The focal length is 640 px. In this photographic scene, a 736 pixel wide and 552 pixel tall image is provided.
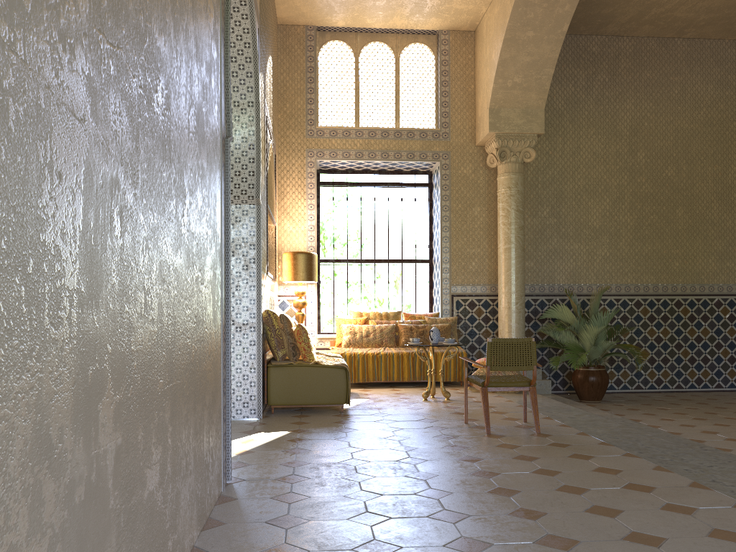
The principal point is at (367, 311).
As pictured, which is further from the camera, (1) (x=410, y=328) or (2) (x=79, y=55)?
(1) (x=410, y=328)

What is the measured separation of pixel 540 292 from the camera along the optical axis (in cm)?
1469

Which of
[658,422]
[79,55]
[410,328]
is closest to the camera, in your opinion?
[79,55]

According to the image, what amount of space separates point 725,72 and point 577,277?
6084 millimetres

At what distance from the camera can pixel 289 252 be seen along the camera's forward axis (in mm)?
13156

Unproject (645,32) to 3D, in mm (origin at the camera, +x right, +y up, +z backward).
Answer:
(6415, 6440, -14697)

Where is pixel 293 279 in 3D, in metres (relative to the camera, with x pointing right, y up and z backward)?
(-1.53, 0.65, -13.10)

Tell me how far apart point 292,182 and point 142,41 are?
1139cm

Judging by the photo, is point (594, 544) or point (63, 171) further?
point (594, 544)

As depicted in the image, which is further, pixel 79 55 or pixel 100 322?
pixel 100 322

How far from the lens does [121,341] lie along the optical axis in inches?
103

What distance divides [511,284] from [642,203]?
13.3ft

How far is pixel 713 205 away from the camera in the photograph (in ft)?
49.4

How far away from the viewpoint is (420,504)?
507 centimetres

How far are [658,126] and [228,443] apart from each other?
44.1ft

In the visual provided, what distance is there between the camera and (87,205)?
223cm

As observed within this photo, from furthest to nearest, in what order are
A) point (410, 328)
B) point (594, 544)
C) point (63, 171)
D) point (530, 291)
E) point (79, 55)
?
point (530, 291)
point (410, 328)
point (594, 544)
point (79, 55)
point (63, 171)

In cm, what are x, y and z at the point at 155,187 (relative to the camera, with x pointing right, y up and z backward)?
(-107, 63, -320)

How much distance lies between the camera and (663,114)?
15.0 m

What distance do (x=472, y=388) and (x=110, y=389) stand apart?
33.7 ft

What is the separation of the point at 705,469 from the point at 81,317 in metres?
6.01

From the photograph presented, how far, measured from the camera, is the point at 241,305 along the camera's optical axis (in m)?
9.17

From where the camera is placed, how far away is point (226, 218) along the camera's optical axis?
5740mm
